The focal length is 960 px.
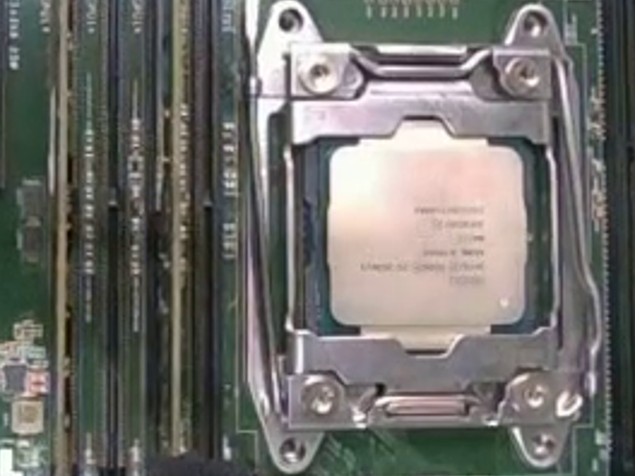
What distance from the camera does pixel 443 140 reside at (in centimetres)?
21.4

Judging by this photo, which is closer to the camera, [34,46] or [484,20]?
[34,46]

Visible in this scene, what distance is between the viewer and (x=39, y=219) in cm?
20.1

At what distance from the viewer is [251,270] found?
0.210 m

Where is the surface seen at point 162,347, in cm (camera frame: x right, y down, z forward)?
(-3.3, 2.4, 20.6)

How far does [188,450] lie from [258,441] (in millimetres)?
16

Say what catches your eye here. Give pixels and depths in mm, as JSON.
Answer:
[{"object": "CPU socket", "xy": [414, 231], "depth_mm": 213}]

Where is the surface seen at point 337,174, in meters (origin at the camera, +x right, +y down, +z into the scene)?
(0.004, -0.014, 0.209)

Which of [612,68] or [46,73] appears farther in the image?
[612,68]

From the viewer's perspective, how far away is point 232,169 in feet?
0.686

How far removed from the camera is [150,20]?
0.665 ft

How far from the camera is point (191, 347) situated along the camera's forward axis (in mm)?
208

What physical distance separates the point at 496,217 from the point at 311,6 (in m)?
0.061

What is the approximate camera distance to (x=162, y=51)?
0.204 m

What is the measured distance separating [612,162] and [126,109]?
4.35 inches

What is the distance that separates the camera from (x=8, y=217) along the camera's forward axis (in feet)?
0.654
